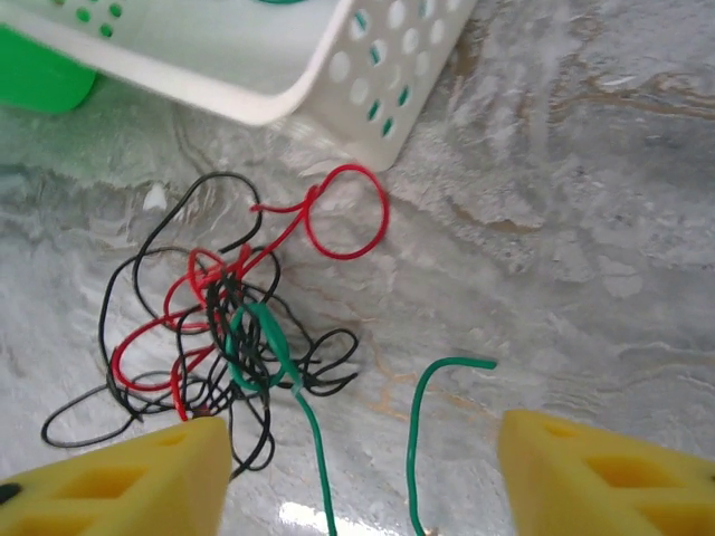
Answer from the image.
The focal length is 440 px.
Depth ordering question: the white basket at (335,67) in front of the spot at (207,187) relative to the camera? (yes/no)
yes
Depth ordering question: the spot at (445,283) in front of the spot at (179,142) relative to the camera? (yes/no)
yes
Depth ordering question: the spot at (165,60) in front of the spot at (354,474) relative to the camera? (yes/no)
no
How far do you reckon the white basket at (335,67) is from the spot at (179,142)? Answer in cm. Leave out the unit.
17.5
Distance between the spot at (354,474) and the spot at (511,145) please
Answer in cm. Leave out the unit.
15.3
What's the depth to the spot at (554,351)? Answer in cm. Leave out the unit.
16.0
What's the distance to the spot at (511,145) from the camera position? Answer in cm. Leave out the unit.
17.9
